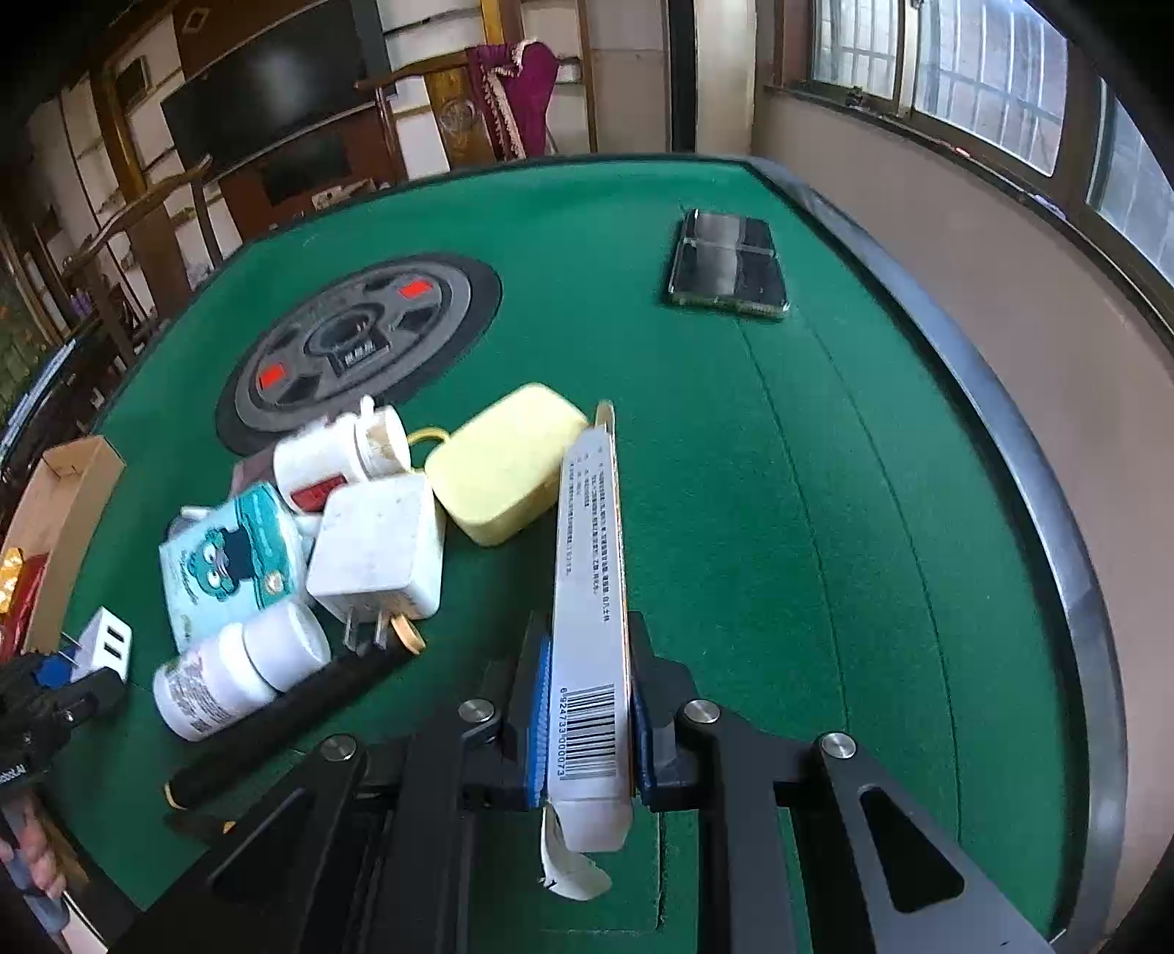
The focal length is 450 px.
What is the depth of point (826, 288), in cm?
26.4
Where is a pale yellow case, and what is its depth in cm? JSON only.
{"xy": [495, 475], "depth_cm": 16.6}
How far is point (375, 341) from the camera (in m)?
0.26
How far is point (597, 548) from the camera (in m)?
0.12
